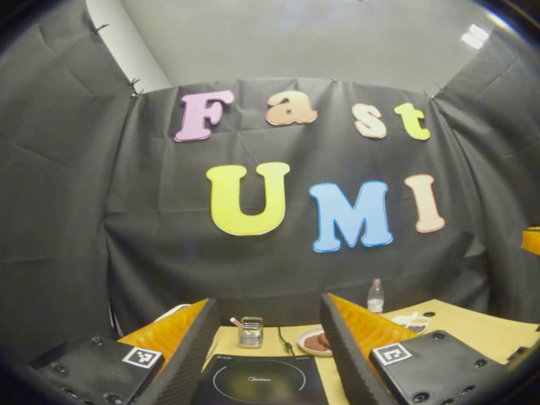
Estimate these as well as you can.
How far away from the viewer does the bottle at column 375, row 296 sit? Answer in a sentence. The bottle at column 375, row 296 sits about 68.0cm away.
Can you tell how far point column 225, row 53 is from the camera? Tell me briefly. Roughly 193.8cm.
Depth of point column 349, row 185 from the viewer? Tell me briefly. Maybe 92.5cm.
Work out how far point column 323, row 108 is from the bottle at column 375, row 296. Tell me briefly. approx 104.3cm
